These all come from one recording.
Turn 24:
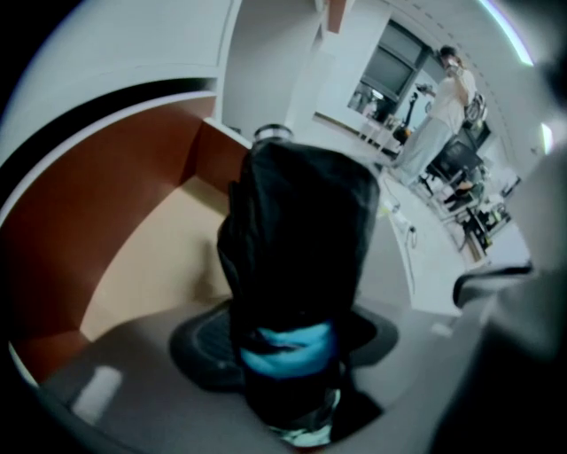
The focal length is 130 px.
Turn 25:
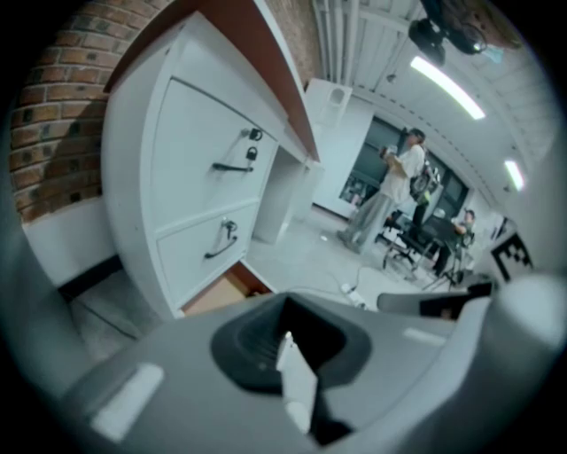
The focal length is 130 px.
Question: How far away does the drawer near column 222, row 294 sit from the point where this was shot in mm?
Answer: 438

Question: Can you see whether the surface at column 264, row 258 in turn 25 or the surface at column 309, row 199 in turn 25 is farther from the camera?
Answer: surface at column 309, row 199 in turn 25

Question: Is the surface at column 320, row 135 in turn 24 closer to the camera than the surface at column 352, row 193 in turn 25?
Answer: Yes

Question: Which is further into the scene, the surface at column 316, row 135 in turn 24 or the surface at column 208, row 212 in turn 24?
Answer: surface at column 316, row 135 in turn 24

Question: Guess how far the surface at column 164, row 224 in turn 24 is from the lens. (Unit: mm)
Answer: 136

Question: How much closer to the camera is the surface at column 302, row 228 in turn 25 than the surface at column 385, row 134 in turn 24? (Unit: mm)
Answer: 271

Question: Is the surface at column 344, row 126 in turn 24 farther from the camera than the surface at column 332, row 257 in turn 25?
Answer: Yes

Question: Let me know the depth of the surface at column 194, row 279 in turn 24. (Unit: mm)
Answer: 131

